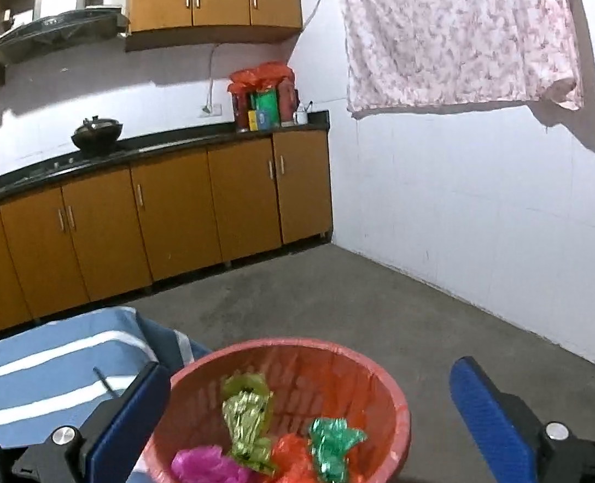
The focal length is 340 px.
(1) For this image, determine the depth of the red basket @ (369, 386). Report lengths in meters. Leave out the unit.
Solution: 0.362
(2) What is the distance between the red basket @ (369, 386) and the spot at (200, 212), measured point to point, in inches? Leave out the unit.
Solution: 60.6
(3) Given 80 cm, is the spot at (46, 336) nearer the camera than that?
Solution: Yes
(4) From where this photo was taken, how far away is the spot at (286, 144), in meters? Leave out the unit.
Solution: 1.882
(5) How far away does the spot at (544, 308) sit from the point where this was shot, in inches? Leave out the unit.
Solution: 39.7
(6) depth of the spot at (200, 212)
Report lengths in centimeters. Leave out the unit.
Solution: 174.2
